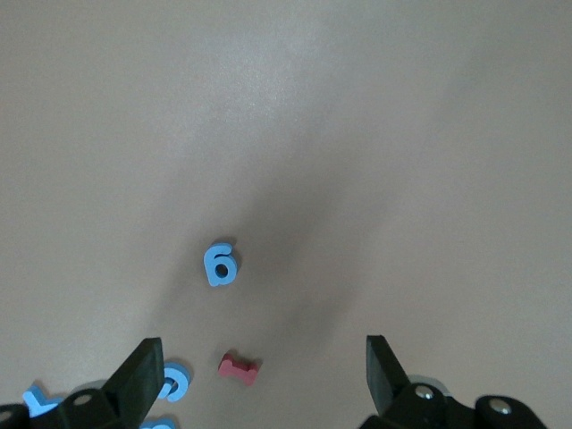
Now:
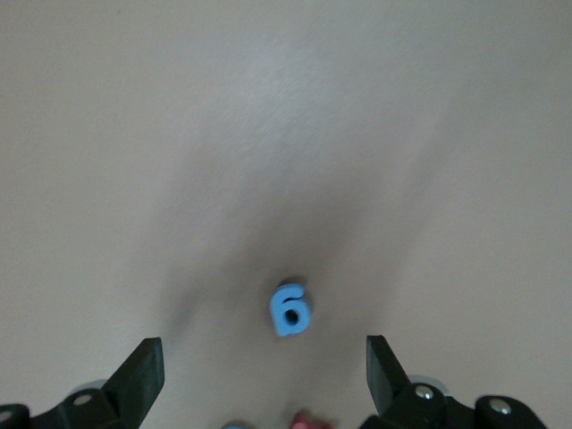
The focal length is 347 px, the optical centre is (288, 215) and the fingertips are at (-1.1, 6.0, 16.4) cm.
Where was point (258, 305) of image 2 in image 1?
[193, 259]
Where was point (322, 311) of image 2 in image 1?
[248, 267]
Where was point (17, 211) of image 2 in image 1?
out of view
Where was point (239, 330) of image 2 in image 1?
[177, 280]
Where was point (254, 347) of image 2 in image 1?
[189, 295]
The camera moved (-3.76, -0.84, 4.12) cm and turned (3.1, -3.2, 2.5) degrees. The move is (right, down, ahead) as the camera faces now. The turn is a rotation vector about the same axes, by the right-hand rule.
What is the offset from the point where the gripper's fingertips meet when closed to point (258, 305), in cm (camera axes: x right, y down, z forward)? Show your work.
Match in image 1: (193, 259)
Lens distortion: small
Without the rotation = (193, 259) rotated by (-3.1, 3.2, -2.5) degrees = (215, 281)
Disparity in x = 215 - 258 = -43 px
Pixels from centre = 215 - 288 = -73 px
Depth = (focal length * move right - pixels from centre * move ahead) / disparity = (347 * (-3.76) - (-73) * 4.12) / (-43) = (-1304.72 - (-300.76)) / (-43) = -1003.96 / (-43) = 23.3 cm
Right of the camera = (x - centre x) * depth / focal length = (258 - 288) * 23.3 / 347 = -2.0 cm
Down from the camera = (y - centre y) * depth / focal length = (305 - 215) * 23.3 / 347 = 6.0 cm
Offset = (right, down, depth) - fingertips = (-2.0, 6.0, 23.3) - (-1.1, 6.0, 16.4) = (-0.9, 0.0, 6.9) cm
Between the fingers? no
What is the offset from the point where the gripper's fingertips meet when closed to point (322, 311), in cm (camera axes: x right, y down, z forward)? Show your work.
Match in image 1: (248, 267)
Lens distortion: small
Without the rotation = (248, 267) rotated by (-3.1, 3.2, -2.5) degrees = (270, 287)
Disparity in x = 270 - 322 = -52 px
Pixels from centre = 270 - 288 = -18 px
Depth = (focal length * move right - pixels from centre * move ahead) / disparity = (347 * (-3.76) - (-18) * 4.12) / (-52) = (-1304.72 - (-74.16)) / (-52) = -1230.56 / (-52) = 23.7 cm
Right of the camera = (x - centre x) * depth / focal length = (322 - 288) * 23.7 / 347 = 2.3 cm
Down from the camera = (y - centre y) * depth / focal length = (311 - 215) * 23.7 / 347 = 6.6 cm
Offset = (right, down, depth) - fingertips = (2.3, 6.6, 23.7) - (-1.1, 6.0, 16.4) = (3.4, 0.6, 7.3) cm
Between the fingers? no
